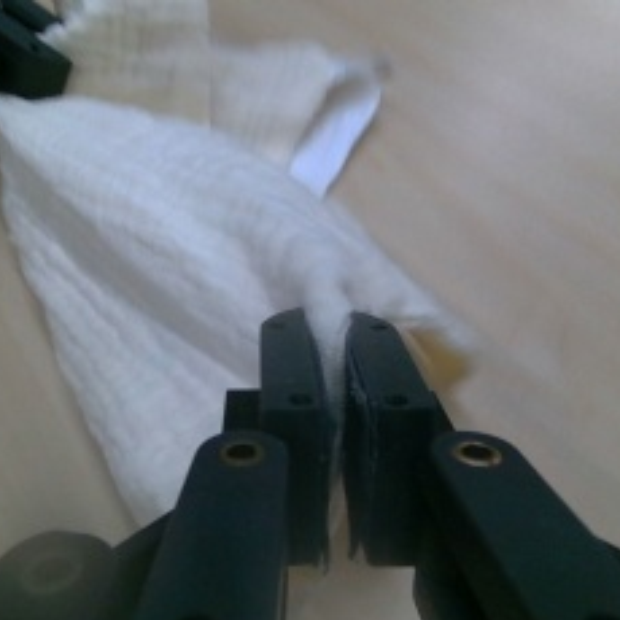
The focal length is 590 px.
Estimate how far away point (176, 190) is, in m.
0.172
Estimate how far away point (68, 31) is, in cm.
20.1
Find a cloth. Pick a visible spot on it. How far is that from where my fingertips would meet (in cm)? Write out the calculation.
Where the fingertips would meet: pixel (317, 368), depth: about 11.2 cm
Cloth: pixel (179, 241), depth: about 16.1 cm
Ahead = object depth - fingertip depth = 16.1 - 11.2 = 4.9 cm
Right of the fingertips: about -3.4 cm
Down from the fingertips: about -3.1 cm
Total distance = sqrt(ahead^2 + right^2 + down^2) = sqrt(4.9^2 + (-3.4)^2 + (-3.1)^2) = 6.7 cm
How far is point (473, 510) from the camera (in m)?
0.059
